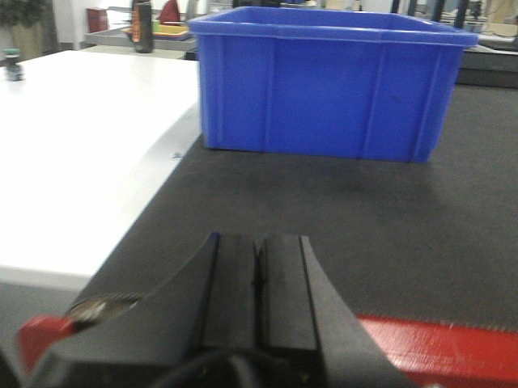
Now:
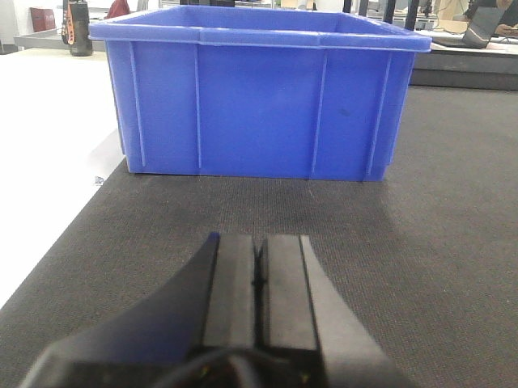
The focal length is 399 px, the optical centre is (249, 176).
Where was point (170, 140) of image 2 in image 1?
[243, 120]
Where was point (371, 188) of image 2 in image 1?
[418, 168]
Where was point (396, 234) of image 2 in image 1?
[440, 203]
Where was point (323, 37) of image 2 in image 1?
[383, 33]
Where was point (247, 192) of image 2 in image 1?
[307, 166]
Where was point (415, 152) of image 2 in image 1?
[459, 141]
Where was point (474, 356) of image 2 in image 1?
[502, 288]
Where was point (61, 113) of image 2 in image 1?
[137, 101]
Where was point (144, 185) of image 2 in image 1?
[220, 157]
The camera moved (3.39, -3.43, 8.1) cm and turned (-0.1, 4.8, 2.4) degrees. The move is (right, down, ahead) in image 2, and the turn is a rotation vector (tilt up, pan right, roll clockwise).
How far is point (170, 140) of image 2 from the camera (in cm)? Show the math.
In image 1: (243, 120)
Lens distortion: small
With the camera's turn undone = (243, 120) rotated by (0.1, -4.8, -2.4) degrees = (207, 120)
Disparity in x = 207 - 170 = 37 px
Pixels from centre = 207 - 249 = -42 px
Depth = (focal length × move right - pixels from centre × move ahead) / disparity = (399 × 3.39 - (-42) × 8.1) / 37 = (1352.61 - (-340.2)) / 37 = 1692.81 / 37 = 45.8 cm
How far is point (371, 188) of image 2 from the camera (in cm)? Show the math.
In image 1: (418, 168)
Lens distortion: small
With the camera's turn undone = (418, 168) rotated by (0.1, -4.8, -2.4) degrees = (379, 161)
Disparity in y = 161 - 188 = -27 px
Pixels from centre = 161 - 176 = -15 px
Depth = (focal length × move down - pixels from centre × move ahead) / disparity = (399 × (-3.43) - (-15) × 8.1) / (-27) = (-1368.57 - (-121.5)) / (-27) = -1247.07 / (-27) = 46.2 cm
